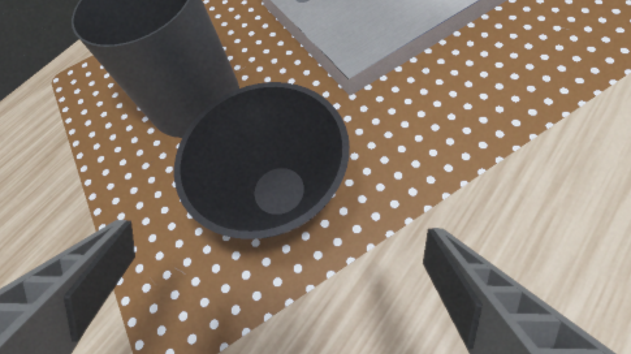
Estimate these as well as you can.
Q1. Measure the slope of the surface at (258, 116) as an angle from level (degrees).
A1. 62°.

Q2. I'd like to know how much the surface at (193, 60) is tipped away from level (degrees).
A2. 90°.

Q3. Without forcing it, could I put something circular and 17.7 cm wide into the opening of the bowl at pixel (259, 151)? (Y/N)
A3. N.

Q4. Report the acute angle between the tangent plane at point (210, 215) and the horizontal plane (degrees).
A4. 65°.

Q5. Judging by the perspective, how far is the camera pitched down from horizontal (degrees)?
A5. 62°.

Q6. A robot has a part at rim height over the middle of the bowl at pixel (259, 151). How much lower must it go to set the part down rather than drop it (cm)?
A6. 5.4 cm.

